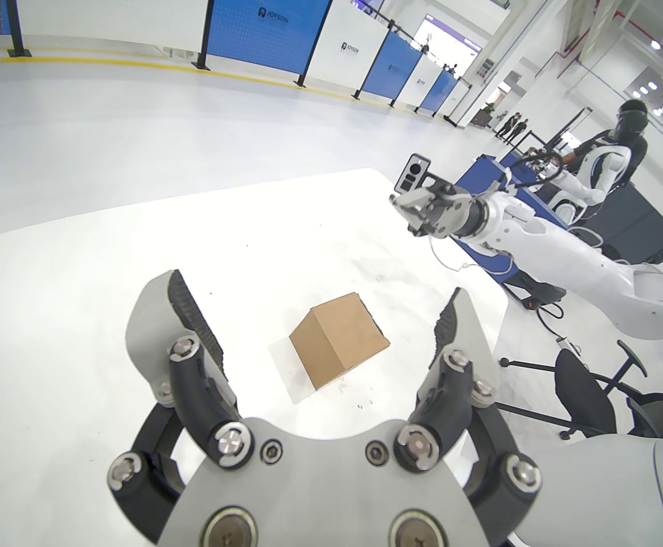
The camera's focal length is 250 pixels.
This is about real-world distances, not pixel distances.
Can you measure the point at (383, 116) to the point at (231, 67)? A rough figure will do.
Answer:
Best guess: 2.6 m.
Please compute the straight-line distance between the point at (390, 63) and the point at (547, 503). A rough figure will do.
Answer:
About 5.4 m, straight-line.
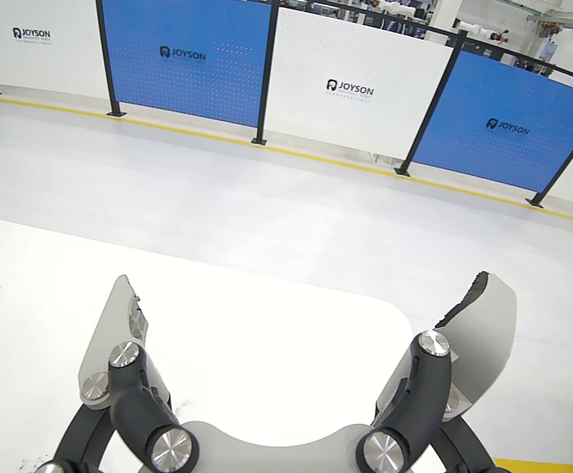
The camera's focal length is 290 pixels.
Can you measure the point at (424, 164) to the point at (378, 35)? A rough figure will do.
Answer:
Best guess: 1.2 m.
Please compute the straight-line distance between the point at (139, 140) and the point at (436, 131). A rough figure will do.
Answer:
About 2.5 m, straight-line.
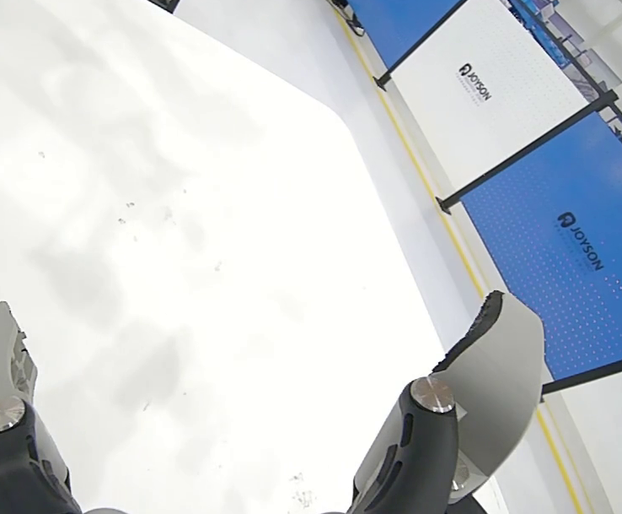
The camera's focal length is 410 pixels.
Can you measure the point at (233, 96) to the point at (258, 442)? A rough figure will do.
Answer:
Best guess: 0.4 m.
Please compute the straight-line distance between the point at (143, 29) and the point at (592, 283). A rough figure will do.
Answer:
About 2.9 m, straight-line.
